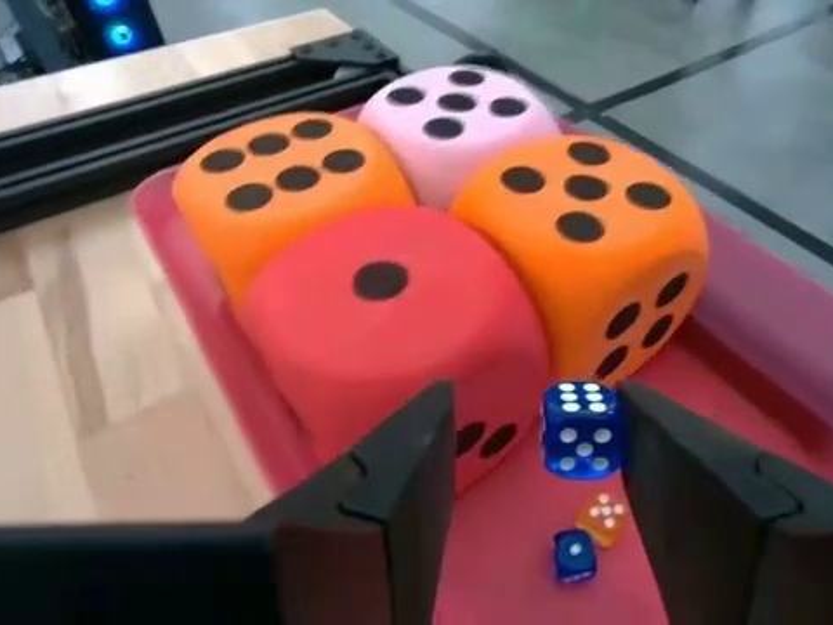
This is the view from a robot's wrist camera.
If the tiny blue die were picked up and set down at the flat red tray @ [804, 375], it would have traveled across the image to the right.
Camera depth of the tiny blue die relative to the flat red tray @ [804, 375]: closer.
